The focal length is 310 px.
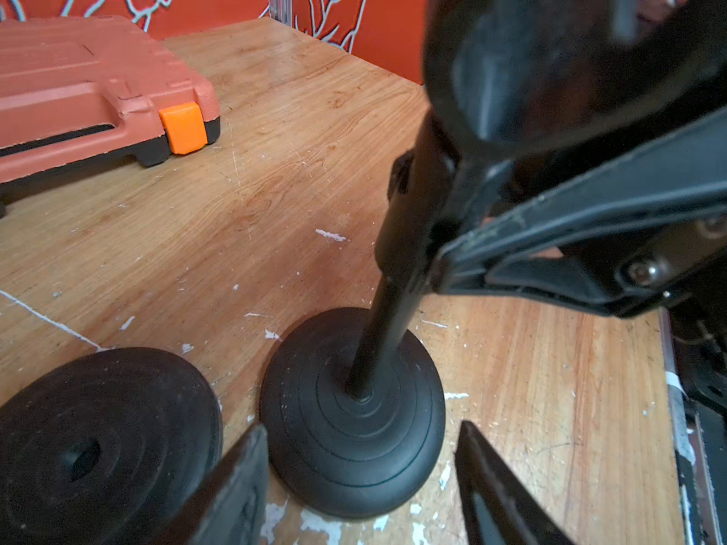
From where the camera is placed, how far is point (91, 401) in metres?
0.154

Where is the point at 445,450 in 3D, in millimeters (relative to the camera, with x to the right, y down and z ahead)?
(50, 102, 191)

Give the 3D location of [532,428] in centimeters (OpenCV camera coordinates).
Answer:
(11.4, 9.8, 20.9)

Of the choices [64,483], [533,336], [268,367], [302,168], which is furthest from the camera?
[302,168]

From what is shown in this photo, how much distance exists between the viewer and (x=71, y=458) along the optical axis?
141 mm

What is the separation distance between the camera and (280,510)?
0.527 ft

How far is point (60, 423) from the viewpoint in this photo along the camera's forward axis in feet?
0.482

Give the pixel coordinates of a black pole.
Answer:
(384,325)

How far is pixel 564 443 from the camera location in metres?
0.207

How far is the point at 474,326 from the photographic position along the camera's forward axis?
0.249m

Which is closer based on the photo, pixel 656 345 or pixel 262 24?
pixel 656 345

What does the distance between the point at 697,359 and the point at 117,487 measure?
1.349 ft

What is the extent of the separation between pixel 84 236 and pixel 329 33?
61.4 cm

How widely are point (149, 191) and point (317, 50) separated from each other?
41.4cm

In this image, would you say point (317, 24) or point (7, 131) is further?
point (317, 24)

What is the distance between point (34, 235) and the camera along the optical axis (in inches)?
8.86

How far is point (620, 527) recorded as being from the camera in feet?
0.605

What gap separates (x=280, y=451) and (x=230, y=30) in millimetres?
624
